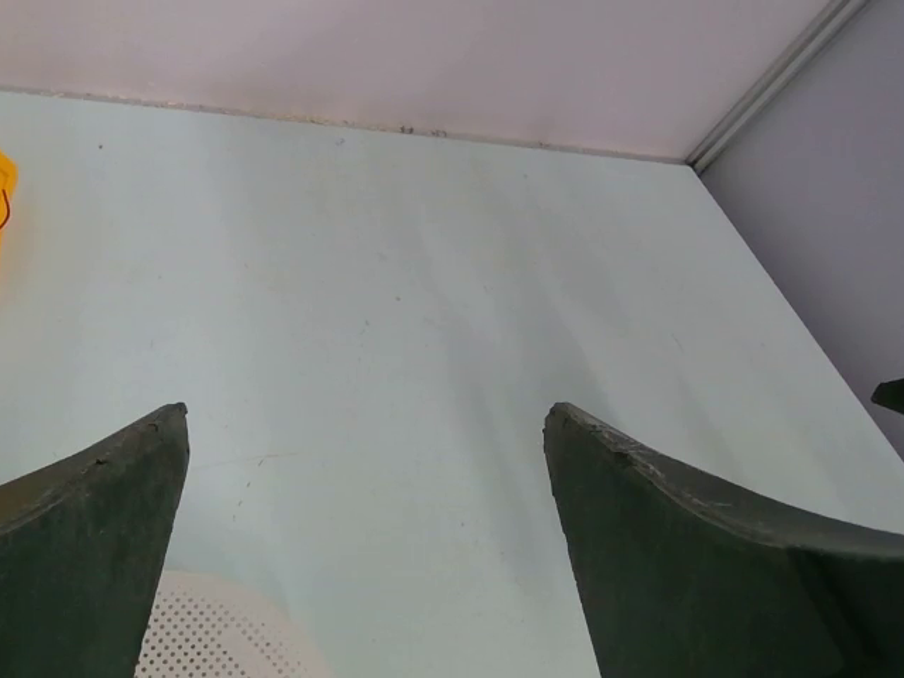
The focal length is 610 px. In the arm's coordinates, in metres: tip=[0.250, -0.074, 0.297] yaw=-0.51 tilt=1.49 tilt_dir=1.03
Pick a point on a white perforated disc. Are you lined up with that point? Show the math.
White perforated disc: pixel (221, 634)
Spot straight below the gripper: (243, 608)
Offset right in the picture: about -0.010 m
Offset up in the picture: about -0.013 m
Picture right, in the arm's axes = (cos(yaw), sin(yaw)) = (cos(-0.51), sin(-0.51)) = (0.873, -0.488)
Picture up, in the arm's axes = (-sin(yaw), cos(yaw)) = (0.488, 0.873)
Move = offset right * picture right + offset up * picture up = -0.010 * (0.873, -0.488) + (-0.013) * (0.488, 0.873) = (-0.015, -0.006) m
New position = tip + move = (0.250, -0.074) + (-0.015, -0.006) = (0.235, -0.080) m
Length of the move = sqrt((-0.015)^2 + (-0.006)^2) = 0.016 m
Lined up (within 0.02 m)? 0.016 < 0.02, so yes
